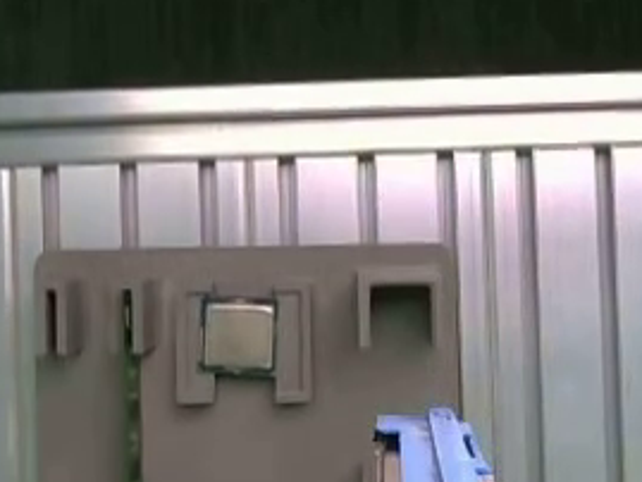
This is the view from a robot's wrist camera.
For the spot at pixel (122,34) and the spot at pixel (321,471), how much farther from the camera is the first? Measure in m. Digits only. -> 0.835
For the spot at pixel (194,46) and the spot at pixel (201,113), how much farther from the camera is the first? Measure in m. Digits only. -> 0.818
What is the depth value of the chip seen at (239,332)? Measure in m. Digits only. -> 0.455
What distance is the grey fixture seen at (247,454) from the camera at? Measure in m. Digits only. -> 0.465
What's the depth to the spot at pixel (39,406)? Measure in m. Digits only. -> 0.473
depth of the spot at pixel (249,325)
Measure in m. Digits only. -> 0.455
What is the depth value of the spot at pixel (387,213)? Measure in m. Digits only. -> 0.472
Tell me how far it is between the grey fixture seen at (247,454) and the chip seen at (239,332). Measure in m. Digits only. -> 0.061
